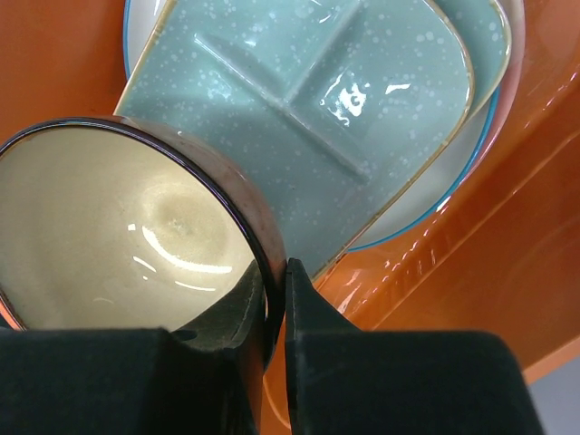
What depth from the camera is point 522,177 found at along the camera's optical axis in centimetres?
21.3

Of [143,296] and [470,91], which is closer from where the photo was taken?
[470,91]

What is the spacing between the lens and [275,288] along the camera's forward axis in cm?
11.7

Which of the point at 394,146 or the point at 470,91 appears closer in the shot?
the point at 470,91

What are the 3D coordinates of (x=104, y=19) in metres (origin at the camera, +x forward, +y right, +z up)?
(0.192, -0.103, 0.109)

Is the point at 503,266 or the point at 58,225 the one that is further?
the point at 503,266

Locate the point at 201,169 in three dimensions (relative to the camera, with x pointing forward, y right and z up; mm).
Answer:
(108, -27, 15)

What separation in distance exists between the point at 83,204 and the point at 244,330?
128 mm

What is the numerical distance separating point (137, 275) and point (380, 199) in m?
0.131

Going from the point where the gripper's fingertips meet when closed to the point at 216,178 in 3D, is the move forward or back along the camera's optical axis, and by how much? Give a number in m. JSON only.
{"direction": "back", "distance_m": 0.038}

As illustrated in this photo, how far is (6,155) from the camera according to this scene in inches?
4.94

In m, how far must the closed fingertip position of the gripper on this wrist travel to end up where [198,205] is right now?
0.055

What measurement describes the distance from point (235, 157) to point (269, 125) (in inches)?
1.07

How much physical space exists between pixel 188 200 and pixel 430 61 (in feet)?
0.413

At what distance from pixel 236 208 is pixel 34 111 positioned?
6.15 inches

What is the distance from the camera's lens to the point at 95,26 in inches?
7.49

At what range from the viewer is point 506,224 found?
20.5 cm

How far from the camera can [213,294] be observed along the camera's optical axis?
0.183 m

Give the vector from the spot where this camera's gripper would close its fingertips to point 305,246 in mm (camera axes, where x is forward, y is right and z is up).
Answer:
(47, 13, 5)

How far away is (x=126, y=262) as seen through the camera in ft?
0.605

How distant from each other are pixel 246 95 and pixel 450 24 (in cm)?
9.6

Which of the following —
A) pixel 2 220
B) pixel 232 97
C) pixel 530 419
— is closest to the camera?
pixel 530 419

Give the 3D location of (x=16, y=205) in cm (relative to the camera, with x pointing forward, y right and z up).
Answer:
(14.4, -11.3, 0.6)

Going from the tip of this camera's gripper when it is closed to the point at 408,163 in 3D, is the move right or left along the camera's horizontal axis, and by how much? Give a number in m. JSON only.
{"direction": "right", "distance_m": 0.060}

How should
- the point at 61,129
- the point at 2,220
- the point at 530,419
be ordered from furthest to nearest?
1. the point at 2,220
2. the point at 61,129
3. the point at 530,419

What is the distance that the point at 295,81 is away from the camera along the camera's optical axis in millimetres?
171

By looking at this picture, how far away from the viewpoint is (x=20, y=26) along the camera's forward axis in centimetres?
15.7
